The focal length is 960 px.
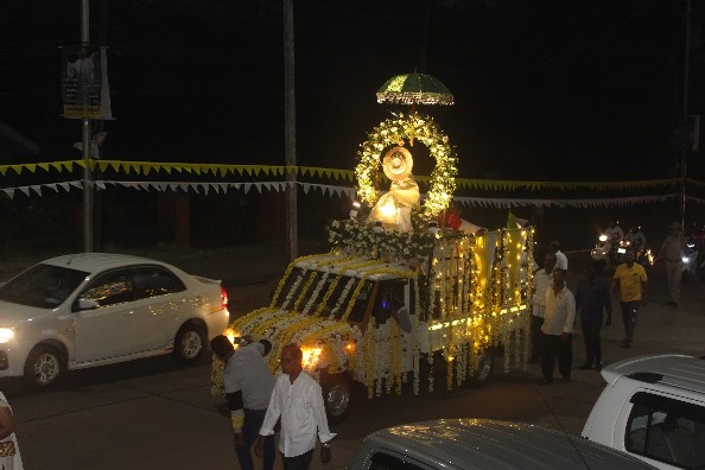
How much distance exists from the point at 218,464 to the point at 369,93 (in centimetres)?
2758

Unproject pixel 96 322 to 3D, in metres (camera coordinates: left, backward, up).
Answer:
(3.33, -12.53, -1.14)

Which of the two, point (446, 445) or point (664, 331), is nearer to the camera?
point (446, 445)

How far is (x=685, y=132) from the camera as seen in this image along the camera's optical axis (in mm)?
27698

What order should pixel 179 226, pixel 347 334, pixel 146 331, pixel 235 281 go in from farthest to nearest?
pixel 179 226 → pixel 235 281 → pixel 146 331 → pixel 347 334

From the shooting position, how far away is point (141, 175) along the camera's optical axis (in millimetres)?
33373

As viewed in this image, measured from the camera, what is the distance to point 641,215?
156 feet

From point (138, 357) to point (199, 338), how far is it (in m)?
1.12

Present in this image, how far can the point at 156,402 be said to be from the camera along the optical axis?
11802mm

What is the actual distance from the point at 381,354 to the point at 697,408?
5.66m

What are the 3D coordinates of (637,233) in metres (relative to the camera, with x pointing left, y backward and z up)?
(-7.57, -25.56, 0.05)

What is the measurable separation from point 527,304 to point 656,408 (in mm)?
7510

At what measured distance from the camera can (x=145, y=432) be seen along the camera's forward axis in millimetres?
10530

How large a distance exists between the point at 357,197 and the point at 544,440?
10.5 m

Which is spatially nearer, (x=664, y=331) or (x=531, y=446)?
(x=531, y=446)

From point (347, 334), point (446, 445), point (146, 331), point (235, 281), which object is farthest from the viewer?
point (235, 281)

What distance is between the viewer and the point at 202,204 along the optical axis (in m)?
32.2

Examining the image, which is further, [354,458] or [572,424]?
[572,424]

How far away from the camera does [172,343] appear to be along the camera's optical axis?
44.7 ft

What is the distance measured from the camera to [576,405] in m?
12.2

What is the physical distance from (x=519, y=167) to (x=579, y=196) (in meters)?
4.72

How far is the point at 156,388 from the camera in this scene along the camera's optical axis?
493 inches

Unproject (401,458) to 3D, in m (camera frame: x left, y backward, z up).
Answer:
(-0.26, -5.03, -1.17)
